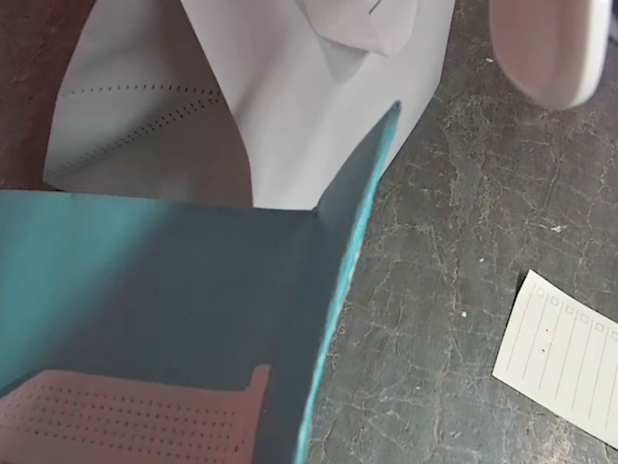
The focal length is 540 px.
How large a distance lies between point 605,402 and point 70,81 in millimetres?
330

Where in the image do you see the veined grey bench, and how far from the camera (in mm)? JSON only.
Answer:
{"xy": [558, 220], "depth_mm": 378}

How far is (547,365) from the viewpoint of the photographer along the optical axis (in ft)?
1.093

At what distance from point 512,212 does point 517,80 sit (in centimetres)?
29.6

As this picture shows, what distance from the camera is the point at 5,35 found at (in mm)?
367

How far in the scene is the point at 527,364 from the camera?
0.331 meters

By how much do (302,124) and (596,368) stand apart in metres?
0.241

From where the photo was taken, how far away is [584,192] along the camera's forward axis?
1.286 feet

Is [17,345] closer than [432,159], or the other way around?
[17,345]

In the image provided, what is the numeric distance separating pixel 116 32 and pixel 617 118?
15.46 inches

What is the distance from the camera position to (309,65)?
217 mm

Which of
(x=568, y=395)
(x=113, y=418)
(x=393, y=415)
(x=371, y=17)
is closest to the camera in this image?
(x=113, y=418)

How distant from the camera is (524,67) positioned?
9.3 cm

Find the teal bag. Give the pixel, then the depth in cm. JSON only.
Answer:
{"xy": [19, 303], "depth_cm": 16.7}

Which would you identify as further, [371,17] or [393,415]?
[393,415]

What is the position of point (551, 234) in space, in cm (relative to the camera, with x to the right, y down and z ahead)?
(16.2, 0.0, 37.3)

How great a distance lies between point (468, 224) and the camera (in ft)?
1.200

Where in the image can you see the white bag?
(185,95)

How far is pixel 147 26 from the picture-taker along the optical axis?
0.589 ft

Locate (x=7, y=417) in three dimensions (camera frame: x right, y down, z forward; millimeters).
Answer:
(-84, 48, 149)
